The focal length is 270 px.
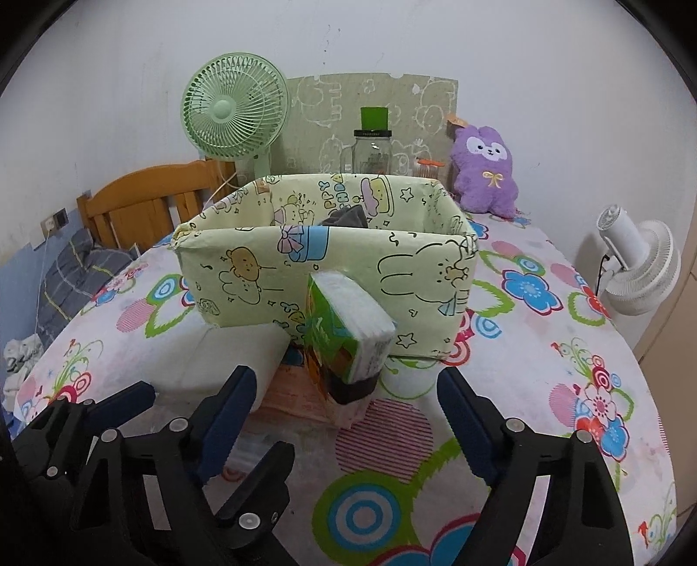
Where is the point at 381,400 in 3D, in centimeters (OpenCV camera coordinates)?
(2.3, 6.7, 16.6)

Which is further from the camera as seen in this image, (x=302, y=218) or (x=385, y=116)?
(x=385, y=116)

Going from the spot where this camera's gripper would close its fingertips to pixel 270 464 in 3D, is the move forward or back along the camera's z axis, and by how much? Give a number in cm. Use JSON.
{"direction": "back", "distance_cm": 4.1}

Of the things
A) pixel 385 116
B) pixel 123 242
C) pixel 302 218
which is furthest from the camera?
pixel 123 242

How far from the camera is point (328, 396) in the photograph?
0.451 ft

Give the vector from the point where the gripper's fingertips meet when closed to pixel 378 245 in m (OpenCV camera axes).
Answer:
(0.015, -0.064, 0.006)

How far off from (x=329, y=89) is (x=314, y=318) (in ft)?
1.98

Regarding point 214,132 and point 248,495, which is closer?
point 248,495

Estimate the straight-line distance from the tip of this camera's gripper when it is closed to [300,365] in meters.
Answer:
0.06

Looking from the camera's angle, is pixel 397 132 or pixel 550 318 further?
pixel 397 132

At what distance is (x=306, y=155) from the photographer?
59.1 cm

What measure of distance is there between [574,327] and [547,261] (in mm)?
147

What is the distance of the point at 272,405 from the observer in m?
0.15

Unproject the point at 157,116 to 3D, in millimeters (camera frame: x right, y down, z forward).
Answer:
(-589, -565, 529)

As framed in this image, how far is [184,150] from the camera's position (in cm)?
59.9

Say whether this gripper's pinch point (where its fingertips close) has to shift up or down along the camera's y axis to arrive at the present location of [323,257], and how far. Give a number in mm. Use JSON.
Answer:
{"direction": "up", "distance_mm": 59}

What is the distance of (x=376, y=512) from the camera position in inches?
4.21

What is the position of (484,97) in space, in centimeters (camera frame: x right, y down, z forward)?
(31.4, -45.6, 42.0)

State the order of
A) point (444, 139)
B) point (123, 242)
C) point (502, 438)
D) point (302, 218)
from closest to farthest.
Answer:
point (502, 438), point (302, 218), point (444, 139), point (123, 242)

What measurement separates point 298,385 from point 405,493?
9.5cm

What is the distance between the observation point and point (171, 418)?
0.488 ft

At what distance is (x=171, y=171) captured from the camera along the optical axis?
61.6cm

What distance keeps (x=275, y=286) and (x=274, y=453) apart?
0.10 m

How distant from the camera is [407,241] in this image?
0.436ft

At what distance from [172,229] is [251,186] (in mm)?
743

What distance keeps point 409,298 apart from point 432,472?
0.341 ft

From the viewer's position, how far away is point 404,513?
10.5 cm
